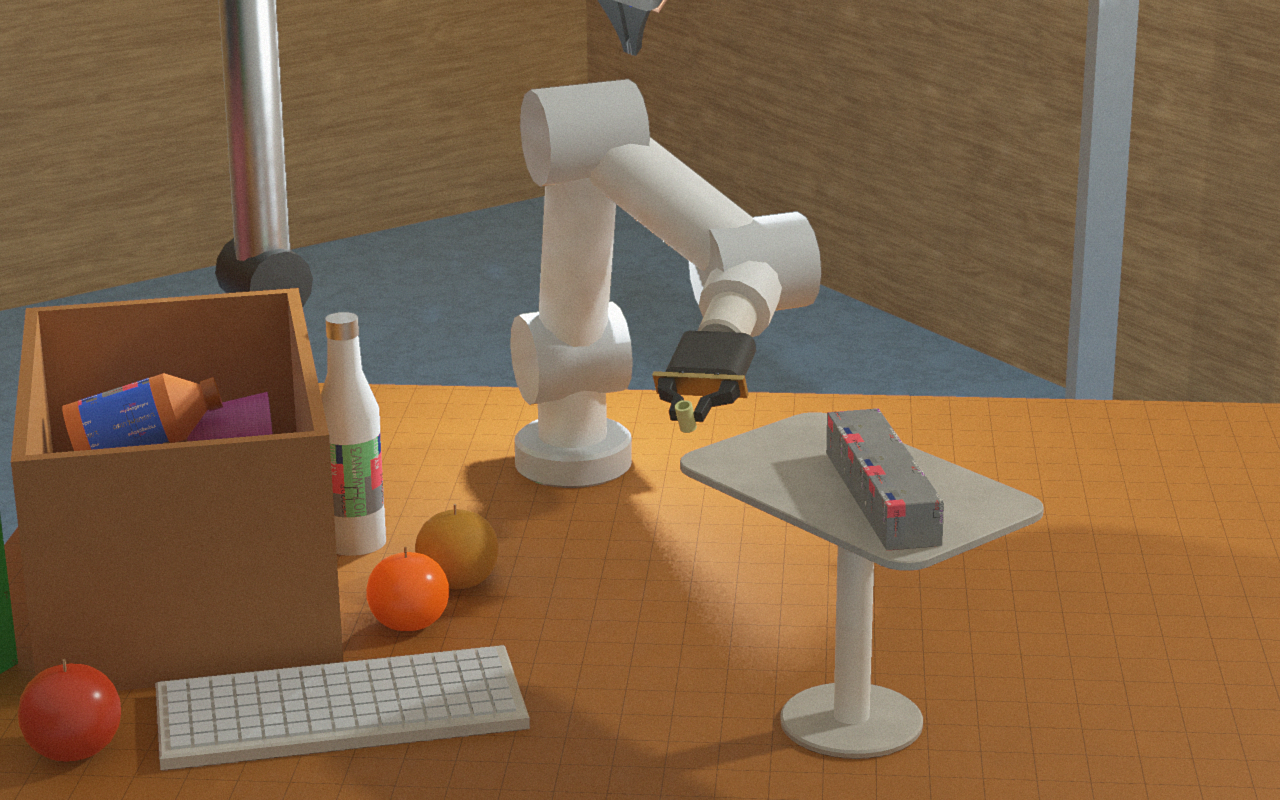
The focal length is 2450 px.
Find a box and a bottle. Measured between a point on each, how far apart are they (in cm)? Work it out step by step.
Box: at (884, 480), depth ≈ 186.0 cm
Bottle: at (140, 413), depth ≈ 226.2 cm
Gap across the image ≈ 64.9 cm
Depth gap = 226.2 - 186.0 = 40.2 cm
Distance = √(gap across the image² + depth gap²) = √(64.9² + 40.2²) = 76.3 cm
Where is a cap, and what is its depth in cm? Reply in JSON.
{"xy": [685, 416], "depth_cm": 218.9}
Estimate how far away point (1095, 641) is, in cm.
216.4
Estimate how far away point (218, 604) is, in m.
2.088
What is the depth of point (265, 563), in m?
2.082
